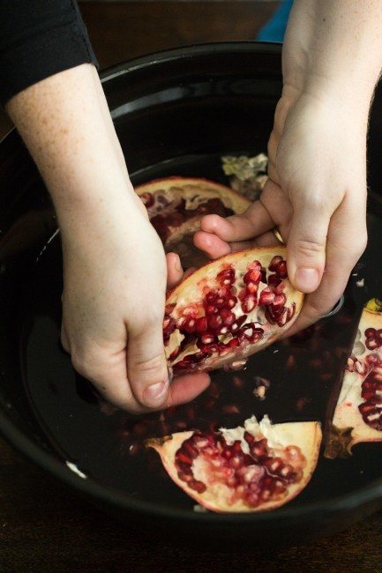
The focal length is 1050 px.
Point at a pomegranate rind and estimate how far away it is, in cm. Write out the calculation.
Location: (275, 441)
Endpoints: (169, 476), (318, 450)
Size in pixels = √((318 - 169)² + (476 - 450)²) = 151 px
Real size ≈ 8.8 cm
Distance = focal length · real size / size in pixels = 1050 · 8.8 / 151 = 61.2 cm
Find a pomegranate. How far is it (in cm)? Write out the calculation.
Location: (243, 464)
Endpoints: (165, 467), (317, 458)
Size in pixels = √((317 - 165)² + (467 - 458)²) = 152 px
Real size ≈ 8.7 cm
Distance = focal length · real size / size in pixels = 1050 · 8.7 / 152 = 60.1 cm
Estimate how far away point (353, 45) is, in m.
0.604
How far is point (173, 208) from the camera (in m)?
0.724
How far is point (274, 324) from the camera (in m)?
0.638
